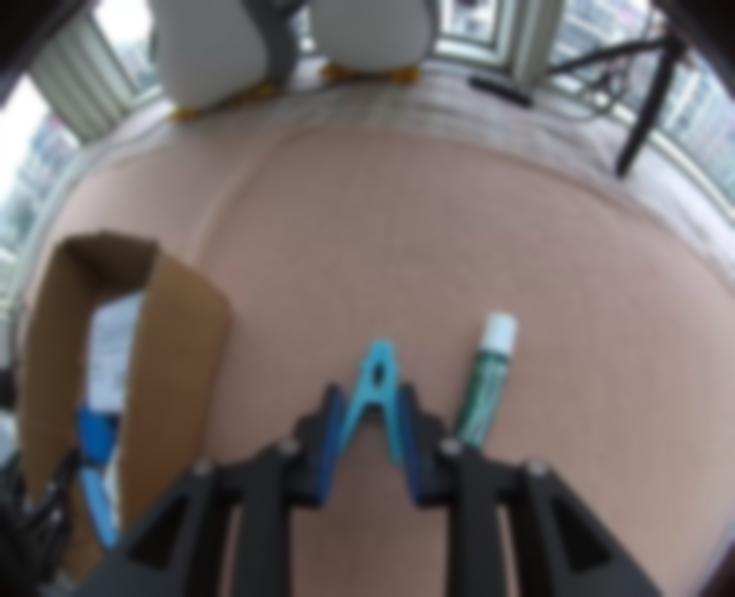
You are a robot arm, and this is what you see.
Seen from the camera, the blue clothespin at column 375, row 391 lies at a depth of 117mm.
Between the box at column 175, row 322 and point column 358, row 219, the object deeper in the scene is point column 358, row 219.
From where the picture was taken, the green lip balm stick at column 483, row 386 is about 112mm away.
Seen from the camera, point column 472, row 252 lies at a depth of 145mm.
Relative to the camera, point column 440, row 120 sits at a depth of 182mm.
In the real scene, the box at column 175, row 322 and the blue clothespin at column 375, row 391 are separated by 88mm, point to point.
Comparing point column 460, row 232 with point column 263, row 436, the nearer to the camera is point column 263, row 436.
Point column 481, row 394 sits 111mm from the camera.
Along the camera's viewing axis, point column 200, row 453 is 124mm out.
